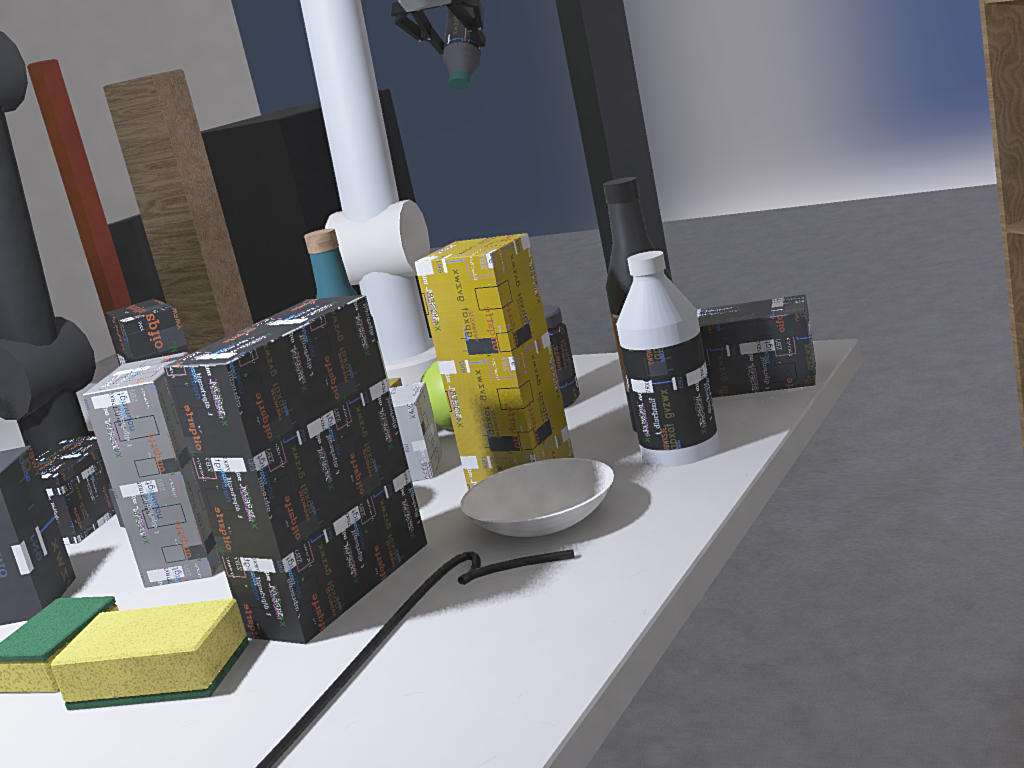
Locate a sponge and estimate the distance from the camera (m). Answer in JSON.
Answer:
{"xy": [46, 642], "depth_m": 0.899}

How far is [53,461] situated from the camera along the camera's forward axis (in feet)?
3.999

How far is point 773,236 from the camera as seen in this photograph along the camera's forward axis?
198.53 inches

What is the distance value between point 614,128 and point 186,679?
129.46 inches

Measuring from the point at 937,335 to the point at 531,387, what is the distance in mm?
2604

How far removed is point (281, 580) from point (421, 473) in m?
0.300

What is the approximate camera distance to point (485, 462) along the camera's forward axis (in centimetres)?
108.7

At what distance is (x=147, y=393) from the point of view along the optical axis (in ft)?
3.256

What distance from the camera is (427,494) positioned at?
44.02 inches

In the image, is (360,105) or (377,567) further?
(360,105)

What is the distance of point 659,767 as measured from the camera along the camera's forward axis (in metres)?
1.789

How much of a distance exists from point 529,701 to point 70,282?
16.537 ft

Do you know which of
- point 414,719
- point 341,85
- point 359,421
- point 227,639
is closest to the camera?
point 414,719

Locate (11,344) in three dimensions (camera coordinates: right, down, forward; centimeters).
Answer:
(-53.2, -4.2, 132.1)

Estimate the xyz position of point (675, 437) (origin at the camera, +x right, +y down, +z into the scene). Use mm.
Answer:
(138, 45, 1050)

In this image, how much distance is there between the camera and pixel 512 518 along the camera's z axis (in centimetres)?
101.3

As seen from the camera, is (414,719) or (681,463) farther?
(681,463)

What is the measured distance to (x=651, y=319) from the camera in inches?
40.38
